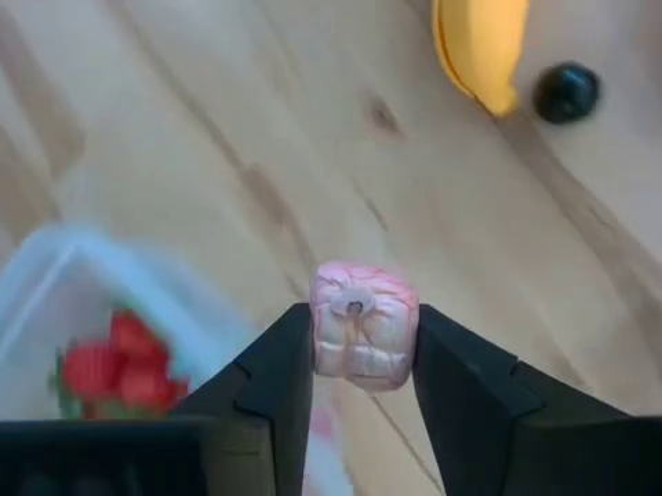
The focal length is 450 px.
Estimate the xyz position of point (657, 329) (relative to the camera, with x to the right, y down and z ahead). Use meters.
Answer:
(0.135, 0.034, 0.185)

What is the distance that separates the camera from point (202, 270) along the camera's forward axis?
0.233 m

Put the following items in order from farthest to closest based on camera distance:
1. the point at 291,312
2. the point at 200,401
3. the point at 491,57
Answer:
1. the point at 491,57
2. the point at 291,312
3. the point at 200,401

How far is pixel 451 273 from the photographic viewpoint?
0.664 feet

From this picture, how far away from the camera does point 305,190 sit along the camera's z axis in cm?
21.3

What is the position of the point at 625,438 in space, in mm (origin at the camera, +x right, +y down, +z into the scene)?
(27, 18, 41)

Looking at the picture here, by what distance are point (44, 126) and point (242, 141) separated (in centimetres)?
11.8

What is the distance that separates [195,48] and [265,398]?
0.201 meters

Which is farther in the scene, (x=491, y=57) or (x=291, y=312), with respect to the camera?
(x=491, y=57)

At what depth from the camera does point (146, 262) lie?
240mm

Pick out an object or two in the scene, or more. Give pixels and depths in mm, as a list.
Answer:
- box (42,324): 232 mm
- banana (480,50): 164 mm

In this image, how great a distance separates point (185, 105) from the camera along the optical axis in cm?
22.1

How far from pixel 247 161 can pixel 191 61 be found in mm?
56

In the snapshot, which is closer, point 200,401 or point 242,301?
point 200,401

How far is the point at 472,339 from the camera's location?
8.5cm

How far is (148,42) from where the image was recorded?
221mm

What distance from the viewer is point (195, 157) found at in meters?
0.224

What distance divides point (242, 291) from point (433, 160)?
0.113m
